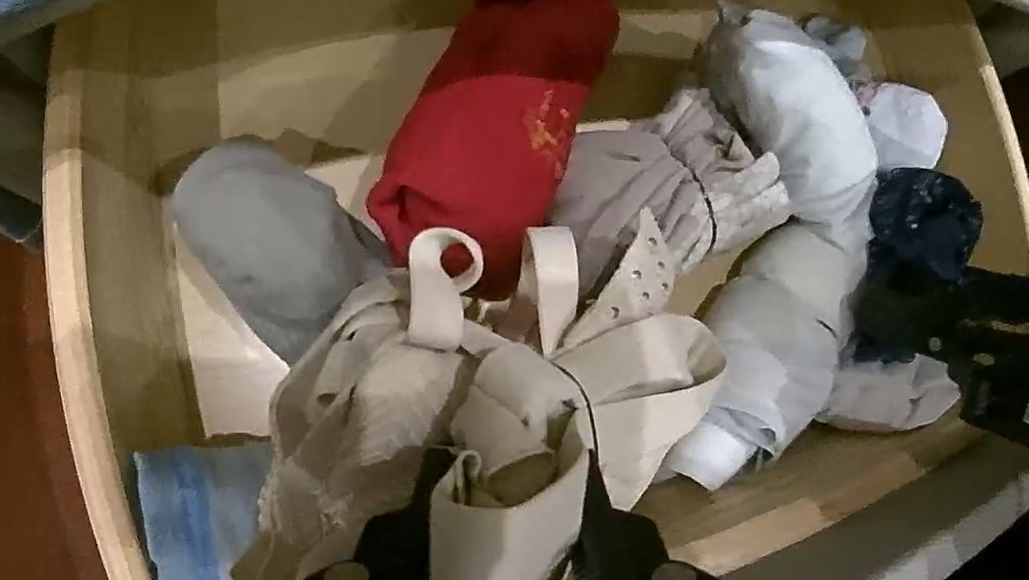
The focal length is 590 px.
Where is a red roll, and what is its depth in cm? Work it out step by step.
Location: (517, 96)
Opposite edges: (422, 87), (569, 154)
Size in pixels = sqrt((569 - 422)^2 + (154 - 87)^2) = 162 px
True size: about 5.6 cm
Depth = focal length * true size / size in pixels = 590 * 5.6 / 162 = 20.4 cm
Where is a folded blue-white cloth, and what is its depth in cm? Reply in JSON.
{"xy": [184, 507], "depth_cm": 13.7}
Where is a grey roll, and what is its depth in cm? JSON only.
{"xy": [259, 231], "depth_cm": 15.6}
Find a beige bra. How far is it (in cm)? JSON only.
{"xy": [517, 394], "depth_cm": 12.5}
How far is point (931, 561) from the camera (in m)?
0.135
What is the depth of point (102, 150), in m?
0.157
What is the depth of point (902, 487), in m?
0.178
